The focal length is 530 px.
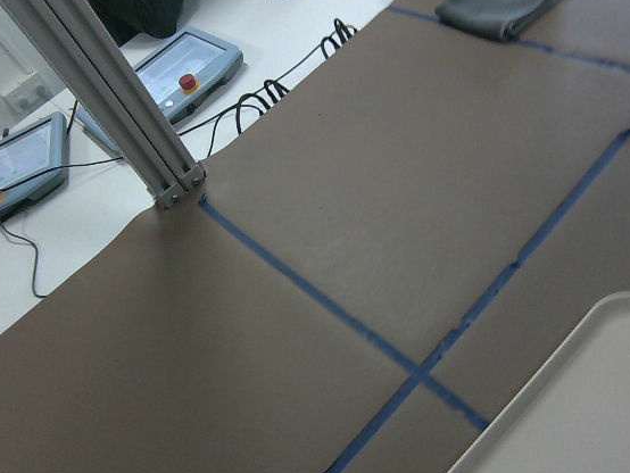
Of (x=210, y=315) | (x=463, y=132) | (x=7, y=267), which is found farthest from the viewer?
(x=7, y=267)

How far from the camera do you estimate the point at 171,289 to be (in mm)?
572

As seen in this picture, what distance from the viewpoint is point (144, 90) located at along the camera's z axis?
56.5cm

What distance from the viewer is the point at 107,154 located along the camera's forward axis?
98.4cm

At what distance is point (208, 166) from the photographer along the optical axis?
0.68 meters

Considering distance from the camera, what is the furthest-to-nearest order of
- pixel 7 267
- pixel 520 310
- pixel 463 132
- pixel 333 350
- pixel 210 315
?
1. pixel 7 267
2. pixel 463 132
3. pixel 210 315
4. pixel 333 350
5. pixel 520 310

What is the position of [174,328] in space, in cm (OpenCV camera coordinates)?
(-14.2, 9.2, 53.7)

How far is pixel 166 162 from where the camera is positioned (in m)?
0.62

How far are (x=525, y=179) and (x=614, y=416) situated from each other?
240 mm

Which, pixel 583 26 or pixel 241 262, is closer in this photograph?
pixel 241 262

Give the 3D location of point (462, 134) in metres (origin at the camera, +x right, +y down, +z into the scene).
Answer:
(0.162, -0.112, 0.580)

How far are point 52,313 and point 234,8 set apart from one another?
0.82 meters

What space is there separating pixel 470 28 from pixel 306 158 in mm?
277

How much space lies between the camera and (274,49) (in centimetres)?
100.8

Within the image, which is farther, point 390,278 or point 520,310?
point 390,278

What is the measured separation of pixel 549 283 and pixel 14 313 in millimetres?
735

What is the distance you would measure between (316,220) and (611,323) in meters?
0.29

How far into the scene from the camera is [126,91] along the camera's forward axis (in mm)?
553

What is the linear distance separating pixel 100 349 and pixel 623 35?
672 millimetres

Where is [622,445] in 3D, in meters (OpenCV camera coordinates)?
(0.206, 0.140, 0.346)

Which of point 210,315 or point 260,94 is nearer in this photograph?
point 210,315

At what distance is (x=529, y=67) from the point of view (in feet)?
2.01

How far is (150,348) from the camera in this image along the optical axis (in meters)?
0.53
